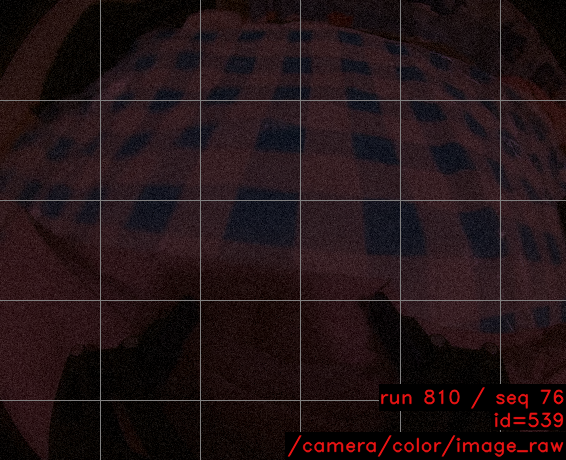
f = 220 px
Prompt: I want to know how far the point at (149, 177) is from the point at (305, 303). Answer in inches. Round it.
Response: ~8 inches.

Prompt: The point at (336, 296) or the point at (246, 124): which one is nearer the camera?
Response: The point at (336, 296).

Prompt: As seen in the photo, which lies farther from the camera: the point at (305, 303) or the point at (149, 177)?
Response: The point at (149, 177).

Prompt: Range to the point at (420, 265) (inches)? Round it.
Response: ~6 inches.

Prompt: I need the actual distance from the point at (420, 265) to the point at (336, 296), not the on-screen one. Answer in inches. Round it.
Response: ~3 inches.

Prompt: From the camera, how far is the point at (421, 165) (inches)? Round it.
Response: ~8 inches.

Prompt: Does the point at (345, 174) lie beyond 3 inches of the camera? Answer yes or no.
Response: Yes.

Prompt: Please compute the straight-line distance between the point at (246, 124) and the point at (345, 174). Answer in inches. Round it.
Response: ~5 inches.

